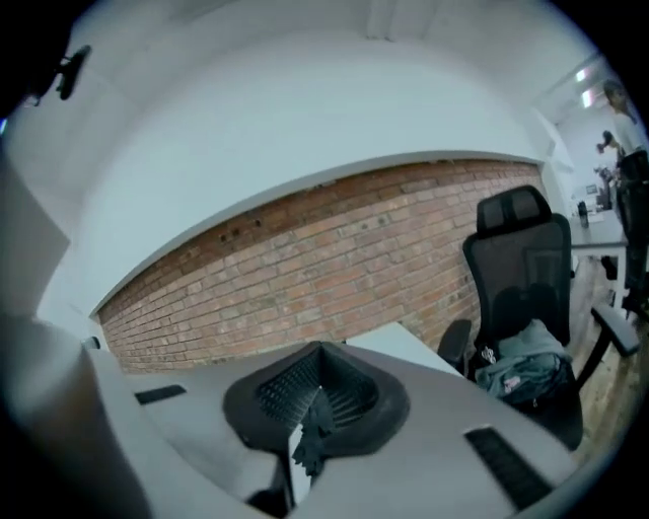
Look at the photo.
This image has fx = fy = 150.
(1) Depth-wise, the surface at (449, 321) or the surface at (236, 201): which comes first? Format: JSON
Solution: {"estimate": "surface at (236, 201)"}
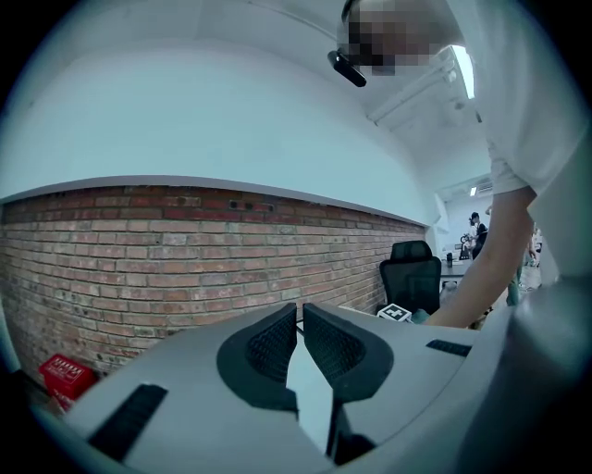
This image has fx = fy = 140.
(2) Depth-wise, the surface at (280, 354) or the surface at (209, 150): which comes first? Format: JSON
Solution: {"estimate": "surface at (280, 354)"}
